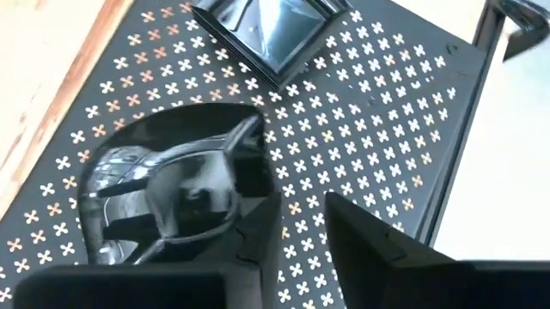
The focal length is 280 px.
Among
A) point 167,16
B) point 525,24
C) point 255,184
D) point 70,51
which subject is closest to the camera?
point 255,184

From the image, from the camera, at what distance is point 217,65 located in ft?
0.533

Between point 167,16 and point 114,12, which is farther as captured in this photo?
point 114,12

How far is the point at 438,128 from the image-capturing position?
17.7cm

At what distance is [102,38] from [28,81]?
83 mm

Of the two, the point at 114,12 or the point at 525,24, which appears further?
the point at 525,24

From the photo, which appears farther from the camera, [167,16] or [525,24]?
[525,24]

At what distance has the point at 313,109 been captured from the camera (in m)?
0.170

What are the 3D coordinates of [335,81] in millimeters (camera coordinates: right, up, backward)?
(34, 45, -173)

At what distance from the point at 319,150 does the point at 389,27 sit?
0.094 metres

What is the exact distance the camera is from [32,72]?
0.279 meters

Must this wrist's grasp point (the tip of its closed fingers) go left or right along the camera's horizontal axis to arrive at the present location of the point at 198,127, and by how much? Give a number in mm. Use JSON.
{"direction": "left", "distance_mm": 52}

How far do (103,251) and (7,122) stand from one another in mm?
251

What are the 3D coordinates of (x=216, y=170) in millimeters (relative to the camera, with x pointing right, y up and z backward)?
(-31, -8, -135)

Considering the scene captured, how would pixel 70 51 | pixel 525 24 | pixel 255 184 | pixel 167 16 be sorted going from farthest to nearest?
1. pixel 525 24
2. pixel 70 51
3. pixel 167 16
4. pixel 255 184

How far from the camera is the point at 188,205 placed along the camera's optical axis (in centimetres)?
13.1

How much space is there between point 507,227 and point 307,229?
0.312m

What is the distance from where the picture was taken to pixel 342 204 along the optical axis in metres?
0.091

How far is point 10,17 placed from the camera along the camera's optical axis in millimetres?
281

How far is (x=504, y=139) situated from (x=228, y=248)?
1.324 feet

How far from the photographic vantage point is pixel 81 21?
11.38 inches

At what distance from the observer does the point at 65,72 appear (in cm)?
28.2

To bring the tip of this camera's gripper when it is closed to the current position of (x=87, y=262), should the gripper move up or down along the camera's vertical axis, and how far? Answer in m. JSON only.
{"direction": "down", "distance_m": 0.039}

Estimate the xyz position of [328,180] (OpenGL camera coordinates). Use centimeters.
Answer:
(2.9, -1.6, -16.7)

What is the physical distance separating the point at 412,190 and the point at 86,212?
177 millimetres

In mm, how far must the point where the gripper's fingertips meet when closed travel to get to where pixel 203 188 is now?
53

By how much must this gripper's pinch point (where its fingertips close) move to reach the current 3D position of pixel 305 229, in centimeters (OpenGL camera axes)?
(0.4, -2.5, -5.3)
